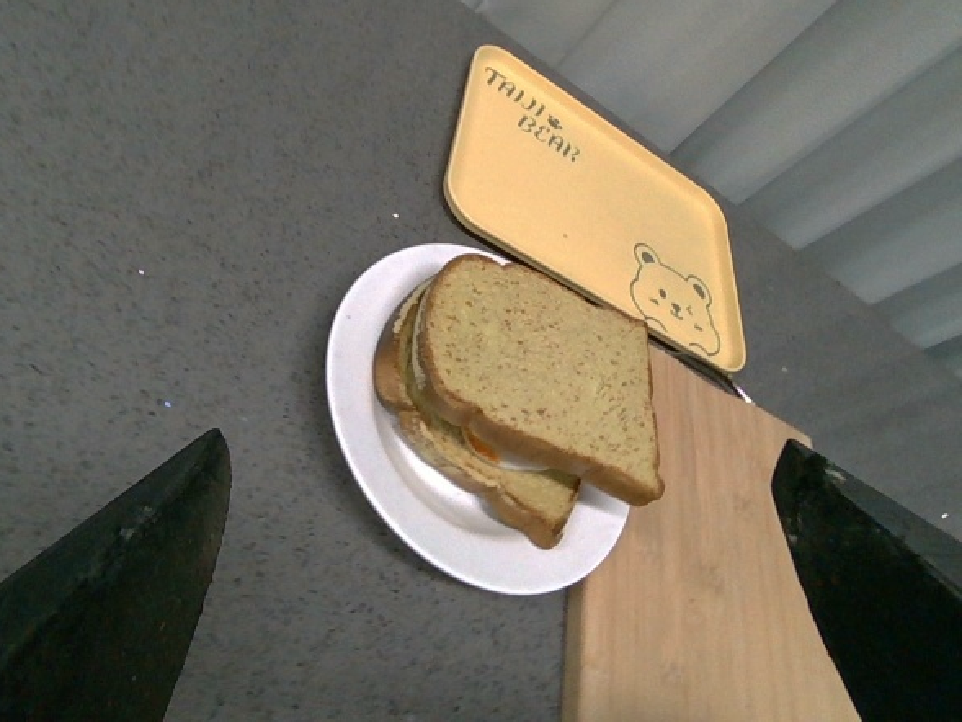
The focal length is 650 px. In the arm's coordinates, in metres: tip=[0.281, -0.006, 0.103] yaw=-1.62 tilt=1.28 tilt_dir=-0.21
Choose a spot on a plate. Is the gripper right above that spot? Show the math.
Plate: pixel (445, 521)
Going straight down, the gripper lands at: (199, 708)
Offset right in the picture ≈ 0.091 m
Offset up in the picture ≈ 0.086 m
Picture right, in the arm's axes = (cos(yaw), sin(yaw)) = (cos(-1.62), sin(-1.62)) = (-0.049, -0.999)
Picture up, in the arm's axes = (-sin(yaw), cos(yaw)) = (0.999, -0.049)
Move = offset right × picture right + offset up × picture up = 0.091 × (-0.049, -0.999) + 0.086 × (0.999, -0.049) = (0.081, -0.095) m
Goal = tip + move = (0.281, -0.006) + (0.081, -0.095) = (0.362, -0.101) m
Distance to move = √(0.081² + (-0.095)²) = 0.125 m
Lined up (within 0.02 m)? 0.125 ≥ 0.02, so no
